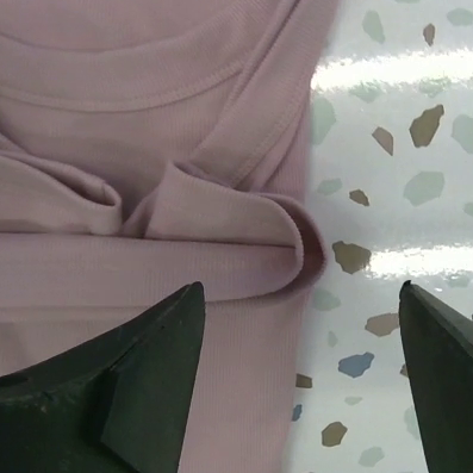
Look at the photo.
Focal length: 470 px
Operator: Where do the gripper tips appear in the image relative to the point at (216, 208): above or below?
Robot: Below.
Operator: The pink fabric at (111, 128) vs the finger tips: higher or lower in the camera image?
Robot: Higher.
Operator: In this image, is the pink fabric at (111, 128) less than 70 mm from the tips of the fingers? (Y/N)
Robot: N.
